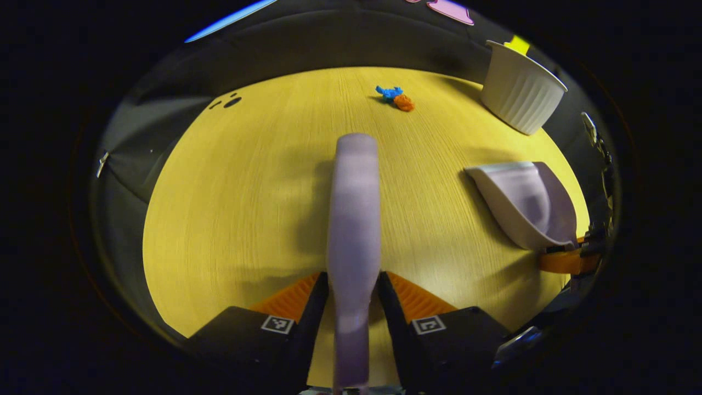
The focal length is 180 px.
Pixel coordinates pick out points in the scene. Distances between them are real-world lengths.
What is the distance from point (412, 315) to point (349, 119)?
0.852 ft

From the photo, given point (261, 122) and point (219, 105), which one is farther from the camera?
point (219, 105)

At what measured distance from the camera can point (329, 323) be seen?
0.379 feet

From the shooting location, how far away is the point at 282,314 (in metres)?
0.071

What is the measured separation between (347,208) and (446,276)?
0.397ft

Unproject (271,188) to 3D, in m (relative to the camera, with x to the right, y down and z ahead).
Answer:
(-0.088, -0.015, 0.182)

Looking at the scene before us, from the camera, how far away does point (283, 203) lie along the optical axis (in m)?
0.173

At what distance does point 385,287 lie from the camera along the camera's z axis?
0.356 feet

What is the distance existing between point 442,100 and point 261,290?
44.5 cm

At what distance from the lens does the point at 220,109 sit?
0.295m

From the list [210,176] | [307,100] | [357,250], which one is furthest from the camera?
[307,100]

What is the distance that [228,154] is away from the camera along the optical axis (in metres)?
0.212

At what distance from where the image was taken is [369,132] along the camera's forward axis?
0.216 metres

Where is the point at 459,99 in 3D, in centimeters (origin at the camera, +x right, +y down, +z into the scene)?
(24.4, -26.0, 27.5)

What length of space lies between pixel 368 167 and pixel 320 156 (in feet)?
0.302

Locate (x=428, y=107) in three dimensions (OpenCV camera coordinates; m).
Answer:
(0.138, -0.190, 0.249)

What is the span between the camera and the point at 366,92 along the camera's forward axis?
0.884ft

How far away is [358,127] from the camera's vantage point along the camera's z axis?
0.221 m

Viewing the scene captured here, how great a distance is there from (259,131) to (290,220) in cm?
18.1

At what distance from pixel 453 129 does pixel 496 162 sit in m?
0.091

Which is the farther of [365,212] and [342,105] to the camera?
[342,105]

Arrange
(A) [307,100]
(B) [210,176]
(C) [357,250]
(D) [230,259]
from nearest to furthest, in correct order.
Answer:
(C) [357,250] → (D) [230,259] → (B) [210,176] → (A) [307,100]

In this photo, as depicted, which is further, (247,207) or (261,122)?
(261,122)
